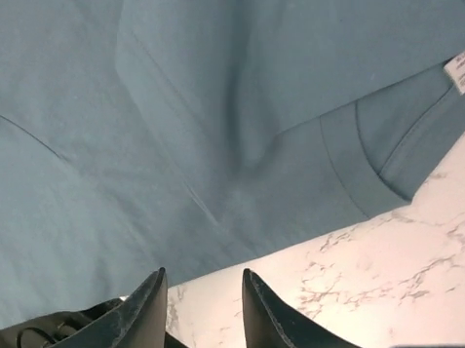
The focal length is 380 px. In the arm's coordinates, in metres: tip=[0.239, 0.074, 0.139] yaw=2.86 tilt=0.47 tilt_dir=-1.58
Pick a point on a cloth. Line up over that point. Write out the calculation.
Cloth: pixel (95, 140)
Spot straight below the gripper: (230, 183)
Offset right in the picture ≈ -0.096 m
Offset up in the picture ≈ 0.029 m
Picture right, in the arm's axes = (cos(yaw), sin(yaw)) = (cos(2.86), sin(2.86)) = (-0.961, 0.278)
Picture up, in the arm's axes = (-sin(yaw), cos(yaw)) = (-0.278, -0.961)
Move = offset right × picture right + offset up × picture up = -0.096 × (-0.961, 0.278) + 0.029 × (-0.278, -0.961) = (0.084, -0.055) m
Goal = tip + move = (0.239, 0.074) + (0.084, -0.055) = (0.323, 0.019) m
Distance to move = √(0.084² + (-0.055)²) = 0.100 m
Lined up before the move (within 0.02 m)? 0.100 ≥ 0.02, so no
